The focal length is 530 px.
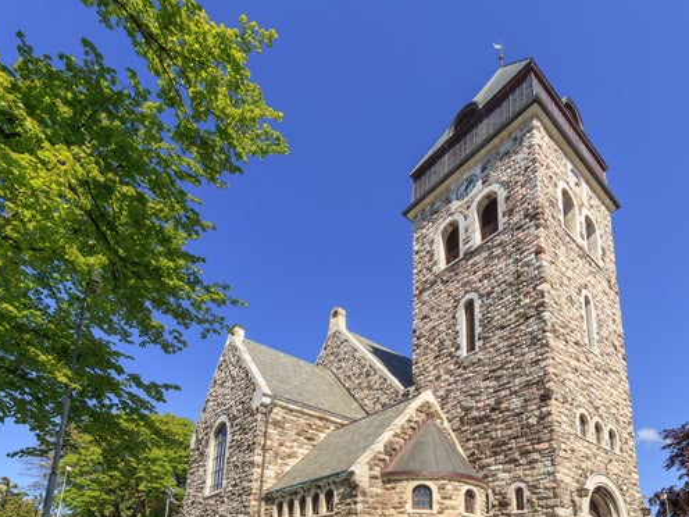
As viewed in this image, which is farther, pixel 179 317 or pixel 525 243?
pixel 525 243

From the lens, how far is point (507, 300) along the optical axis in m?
20.6

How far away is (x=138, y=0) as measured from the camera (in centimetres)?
956

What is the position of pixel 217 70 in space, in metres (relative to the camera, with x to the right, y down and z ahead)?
(-2.54, -3.81, 11.32)

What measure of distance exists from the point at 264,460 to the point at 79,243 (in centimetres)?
1308

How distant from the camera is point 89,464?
38.6 m

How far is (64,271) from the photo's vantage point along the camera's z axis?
1243 centimetres

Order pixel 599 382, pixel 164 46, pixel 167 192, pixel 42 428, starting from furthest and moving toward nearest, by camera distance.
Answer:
1. pixel 599 382
2. pixel 42 428
3. pixel 167 192
4. pixel 164 46

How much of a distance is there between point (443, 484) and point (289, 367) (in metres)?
12.7

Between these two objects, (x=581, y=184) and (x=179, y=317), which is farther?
(x=581, y=184)

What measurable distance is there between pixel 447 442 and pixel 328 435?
6550mm

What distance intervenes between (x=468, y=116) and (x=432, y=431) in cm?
1635

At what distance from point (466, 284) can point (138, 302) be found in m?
14.0

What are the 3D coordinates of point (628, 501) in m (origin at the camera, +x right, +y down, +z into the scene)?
(11.01, 9.38, 18.97)

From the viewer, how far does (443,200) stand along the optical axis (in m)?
26.9

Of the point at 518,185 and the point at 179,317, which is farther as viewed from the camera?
the point at 518,185

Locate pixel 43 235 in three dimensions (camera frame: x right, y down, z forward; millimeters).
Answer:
(-5458, -390, 10288)

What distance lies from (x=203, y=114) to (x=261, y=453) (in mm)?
14731

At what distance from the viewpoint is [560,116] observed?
963 inches

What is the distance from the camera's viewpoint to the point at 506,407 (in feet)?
61.5

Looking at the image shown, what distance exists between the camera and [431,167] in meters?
28.5

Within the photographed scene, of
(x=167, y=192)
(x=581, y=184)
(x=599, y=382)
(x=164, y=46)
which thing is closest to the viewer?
(x=164, y=46)

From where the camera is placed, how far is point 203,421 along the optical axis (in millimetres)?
27840
